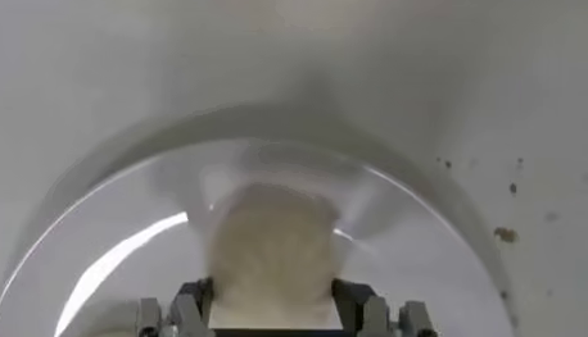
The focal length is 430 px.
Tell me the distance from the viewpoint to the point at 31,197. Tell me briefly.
24.3 cm, roughly.

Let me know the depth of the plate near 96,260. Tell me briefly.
Depth: 23.2 cm.

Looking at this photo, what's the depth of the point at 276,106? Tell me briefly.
Around 25.9 cm.

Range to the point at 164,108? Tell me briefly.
Roughly 25.2 cm from the viewpoint.

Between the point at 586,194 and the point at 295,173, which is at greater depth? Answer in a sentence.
That would be the point at 586,194.

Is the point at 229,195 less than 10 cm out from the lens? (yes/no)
no

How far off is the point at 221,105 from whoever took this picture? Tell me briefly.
25.5 cm, roughly.

